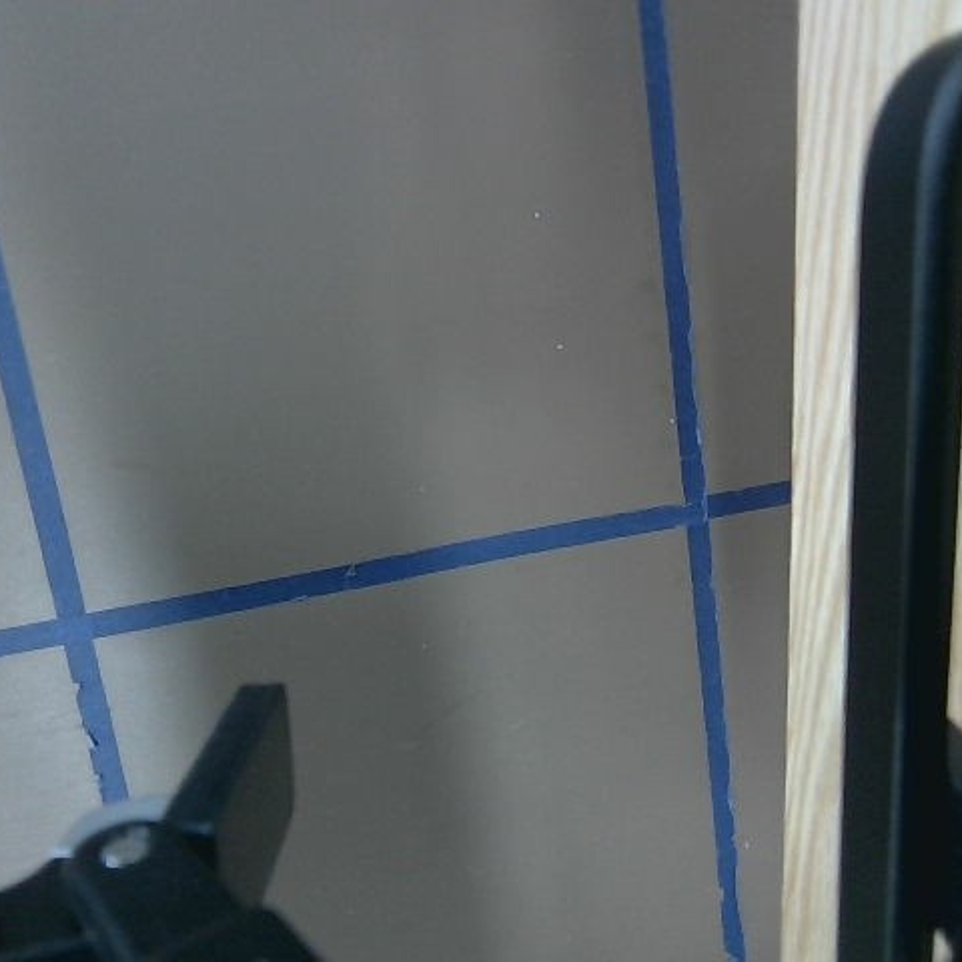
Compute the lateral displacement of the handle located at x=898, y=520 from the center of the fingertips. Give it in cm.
I need to move sideways to line up with the handle located at x=898, y=520, and the move is 3.5 centimeters right.
